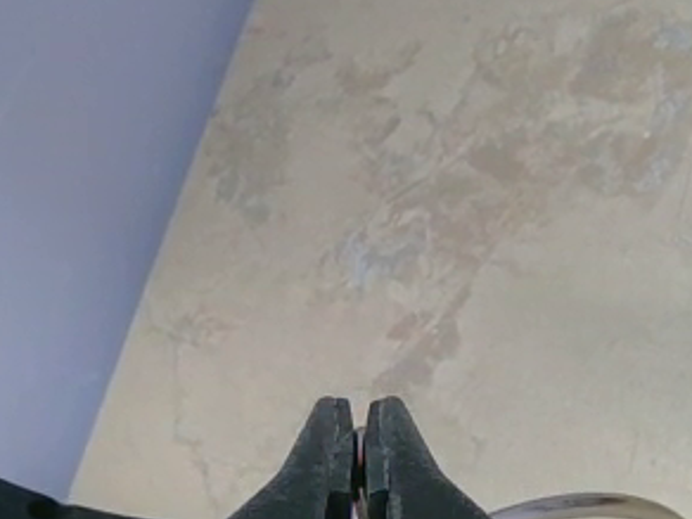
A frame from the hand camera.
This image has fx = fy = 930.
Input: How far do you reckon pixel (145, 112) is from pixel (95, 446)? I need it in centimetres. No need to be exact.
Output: Straight line: 24 cm.
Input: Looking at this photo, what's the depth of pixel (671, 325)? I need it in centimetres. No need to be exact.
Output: Roughly 34 cm.
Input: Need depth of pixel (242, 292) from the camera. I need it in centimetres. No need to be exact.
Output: Around 56 cm.
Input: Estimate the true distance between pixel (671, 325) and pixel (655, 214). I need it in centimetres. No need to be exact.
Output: I'd say 5 cm.
